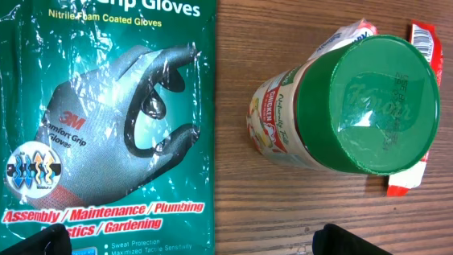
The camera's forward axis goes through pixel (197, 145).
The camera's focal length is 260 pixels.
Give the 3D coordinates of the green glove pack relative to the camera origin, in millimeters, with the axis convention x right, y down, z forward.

[-54, -50, 155]

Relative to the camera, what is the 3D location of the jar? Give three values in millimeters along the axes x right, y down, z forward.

[67, -15, 116]

